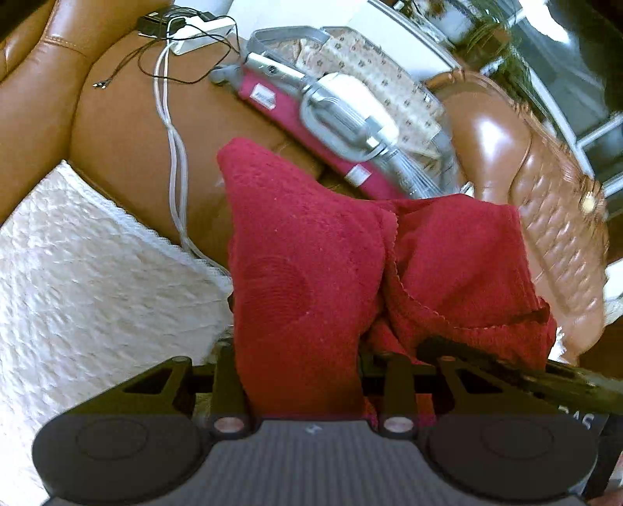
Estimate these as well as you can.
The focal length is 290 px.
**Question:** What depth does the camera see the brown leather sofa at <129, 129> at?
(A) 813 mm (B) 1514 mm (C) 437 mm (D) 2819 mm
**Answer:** C

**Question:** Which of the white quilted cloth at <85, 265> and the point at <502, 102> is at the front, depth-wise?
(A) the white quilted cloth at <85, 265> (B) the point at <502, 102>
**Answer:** A

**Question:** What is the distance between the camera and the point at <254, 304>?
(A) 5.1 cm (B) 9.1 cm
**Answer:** B

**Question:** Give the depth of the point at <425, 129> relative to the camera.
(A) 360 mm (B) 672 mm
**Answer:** B

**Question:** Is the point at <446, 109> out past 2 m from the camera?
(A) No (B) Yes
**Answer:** A

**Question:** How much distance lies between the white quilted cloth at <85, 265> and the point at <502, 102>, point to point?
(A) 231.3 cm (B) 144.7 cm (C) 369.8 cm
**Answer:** B

